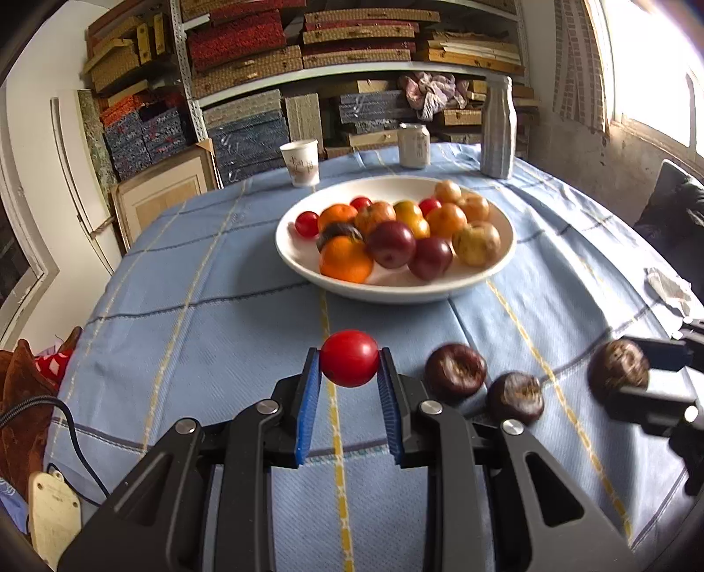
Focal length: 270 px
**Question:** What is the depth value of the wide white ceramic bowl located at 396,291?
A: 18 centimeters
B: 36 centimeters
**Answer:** A

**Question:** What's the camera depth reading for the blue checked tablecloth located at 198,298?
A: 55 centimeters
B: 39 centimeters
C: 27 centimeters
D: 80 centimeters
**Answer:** C

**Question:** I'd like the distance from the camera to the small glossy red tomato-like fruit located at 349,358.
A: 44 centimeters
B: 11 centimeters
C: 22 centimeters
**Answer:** B

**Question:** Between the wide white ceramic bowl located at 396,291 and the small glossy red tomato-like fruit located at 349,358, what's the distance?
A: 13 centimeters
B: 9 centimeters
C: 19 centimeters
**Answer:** B

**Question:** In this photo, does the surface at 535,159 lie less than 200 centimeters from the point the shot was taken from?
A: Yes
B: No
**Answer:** A

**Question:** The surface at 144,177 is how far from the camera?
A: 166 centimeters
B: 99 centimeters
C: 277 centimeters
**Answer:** B

